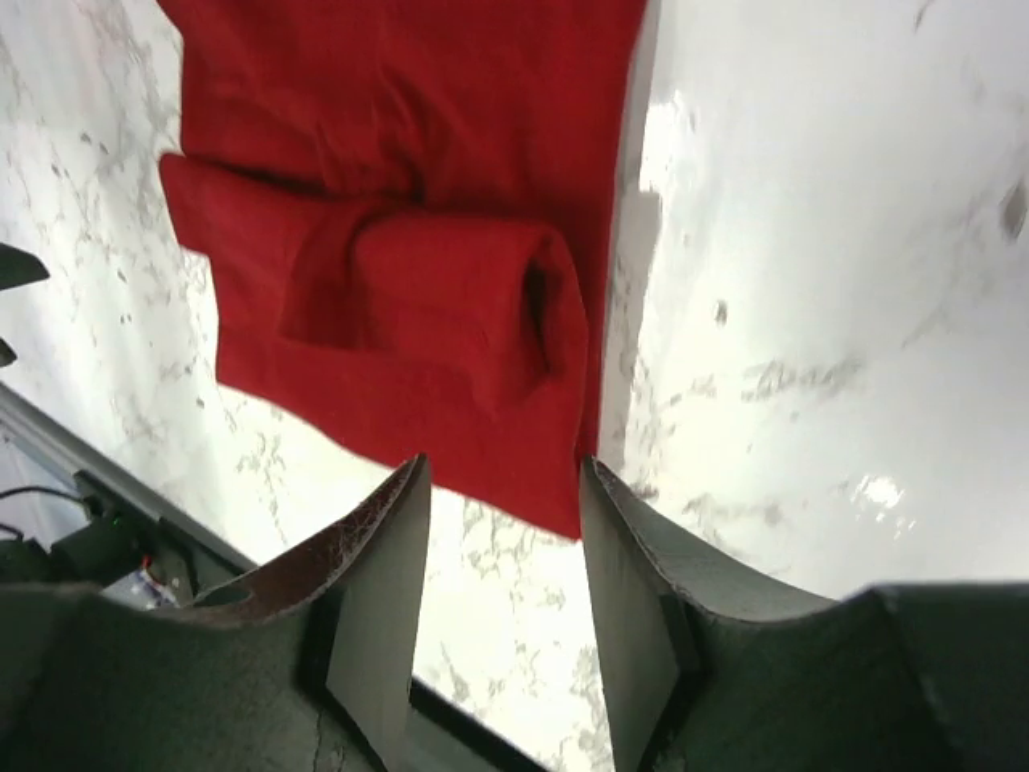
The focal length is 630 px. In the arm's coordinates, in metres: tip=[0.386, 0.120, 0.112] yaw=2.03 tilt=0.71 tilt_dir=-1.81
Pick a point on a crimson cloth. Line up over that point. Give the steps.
Crimson cloth: at (391, 180)
Spot straight below the gripper: (661, 344)
Offset right in the image ~ -0.108 m
Offset up in the image ~ 0.052 m
Image right, in the arm's axes = (cos(yaw), sin(yaw)) = (cos(2.03), sin(2.03)) = (-0.443, 0.896)
Image up, in the arm's axes = (-sin(yaw), cos(yaw)) = (-0.896, -0.443)
Move = offset right * image right + offset up * image up = -0.108 * (-0.443, 0.896) + 0.052 * (-0.896, -0.443) = (0.001, -0.120) m
New position = tip + move = (0.386, 0.120) + (0.001, -0.120) = (0.387, 0.000) m
Distance to move = sqrt(0.001**2 + (-0.120)**2) = 0.120 m
Lined up before moving (within 0.02 m)? 0.120 >= 0.02, so no
